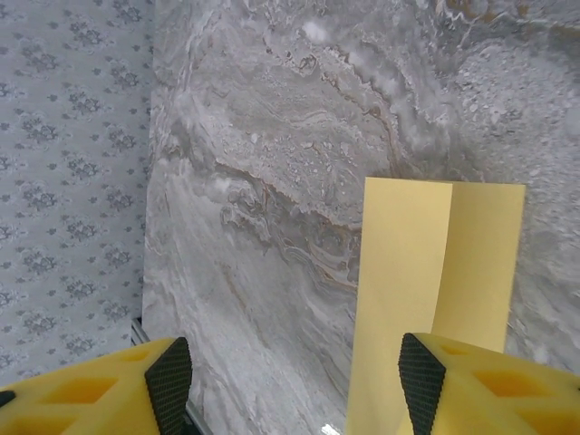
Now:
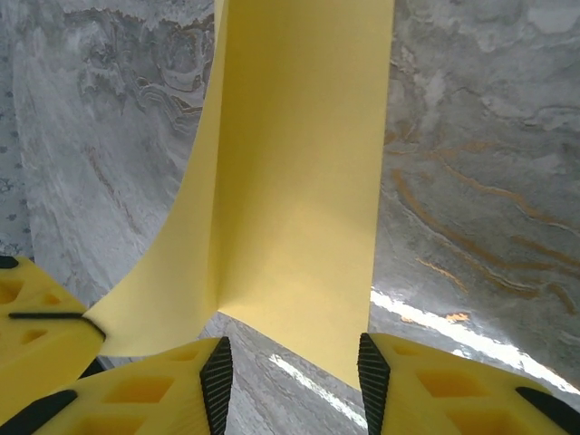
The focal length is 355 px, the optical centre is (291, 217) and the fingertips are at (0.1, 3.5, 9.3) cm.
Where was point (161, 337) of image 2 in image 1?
out of view
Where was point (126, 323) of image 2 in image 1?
out of view
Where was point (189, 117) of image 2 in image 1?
[332, 286]
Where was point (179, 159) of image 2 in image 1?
[318, 311]
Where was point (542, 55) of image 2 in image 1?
out of view
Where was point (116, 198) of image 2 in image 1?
[247, 313]
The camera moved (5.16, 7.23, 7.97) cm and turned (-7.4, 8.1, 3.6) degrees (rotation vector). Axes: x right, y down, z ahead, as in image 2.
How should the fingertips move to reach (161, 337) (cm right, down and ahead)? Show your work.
In image 1: out of view, so can't triangulate
Estimated depth: about 14.4 cm
Right of the camera = (x - centre x) * depth / focal length = (161 - 291) * 14.4 / 355 = -5.3 cm
Down from the camera = (y - centre y) * depth / focal length = (337 - 217) * 14.4 / 355 = 4.9 cm
From the fingertips = (right, down, depth) - fingertips = (-5.3, 4.9, 14.4) - (0.1, 3.5, 9.3) = (-5.4, 1.4, 5.1) cm
Between the fingers? no
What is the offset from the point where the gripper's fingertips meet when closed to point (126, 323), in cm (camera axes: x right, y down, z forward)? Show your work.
In image 1: out of view, so can't triangulate
Estimated depth: about 12.7 cm
Right of the camera = (x - centre x) * depth / focal length = (126 - 291) * 12.7 / 355 = -5.9 cm
Down from the camera = (y - centre y) * depth / focal length = (323 - 217) * 12.7 / 355 = 3.8 cm
From the fingertips = (right, down, depth) - fingertips = (-5.9, 3.8, 12.7) - (0.1, 3.5, 9.3) = (-6.0, 0.3, 3.4) cm
Between the fingers? no
